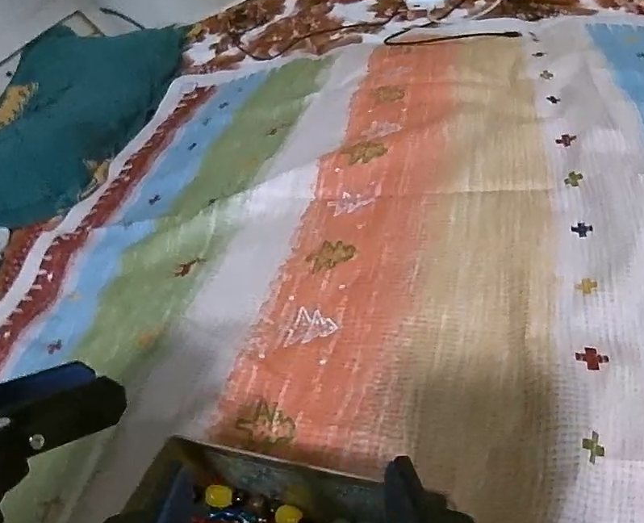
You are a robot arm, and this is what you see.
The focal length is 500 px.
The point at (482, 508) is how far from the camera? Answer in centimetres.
21.1 centimetres.
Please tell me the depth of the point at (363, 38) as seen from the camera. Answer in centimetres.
76.1 centimetres.
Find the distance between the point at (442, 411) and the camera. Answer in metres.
0.258 metres.
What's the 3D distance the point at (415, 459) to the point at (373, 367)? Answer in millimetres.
70 millimetres.
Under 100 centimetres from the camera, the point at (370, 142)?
Yes.
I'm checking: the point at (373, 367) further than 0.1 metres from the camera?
Yes.
